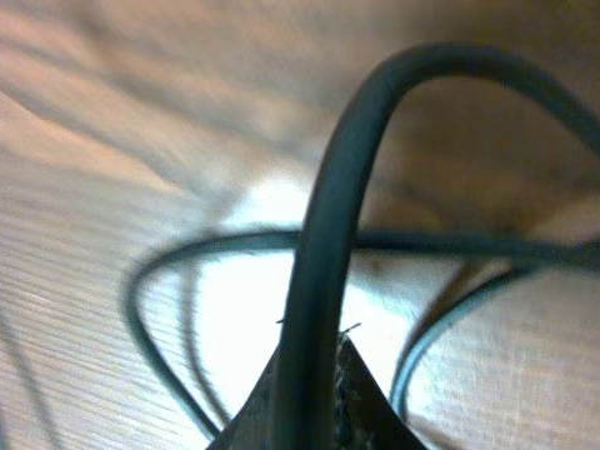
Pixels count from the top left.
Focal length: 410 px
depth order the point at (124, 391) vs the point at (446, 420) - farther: the point at (124, 391)
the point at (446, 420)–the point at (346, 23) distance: 11.6 cm
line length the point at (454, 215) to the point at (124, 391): 13.5 cm
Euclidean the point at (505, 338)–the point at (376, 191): 5.4 cm
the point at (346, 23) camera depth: 9.8 cm
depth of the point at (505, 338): 11.0 cm
